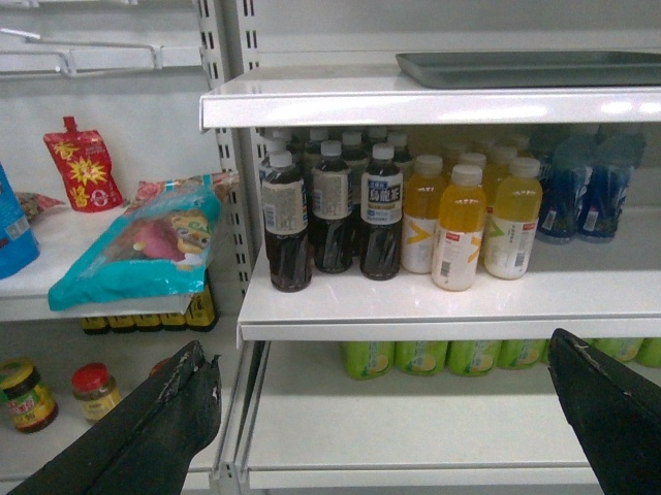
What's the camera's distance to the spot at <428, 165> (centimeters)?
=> About 60.8 centimeters.
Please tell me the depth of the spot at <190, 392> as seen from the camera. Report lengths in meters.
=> Depth: 0.088 meters.
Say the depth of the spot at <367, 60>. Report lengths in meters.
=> I'd estimate 0.735 meters.
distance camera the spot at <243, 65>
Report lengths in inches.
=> 29.6 inches from the camera.
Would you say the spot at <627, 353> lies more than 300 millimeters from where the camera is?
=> Yes
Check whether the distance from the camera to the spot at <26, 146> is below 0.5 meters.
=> No
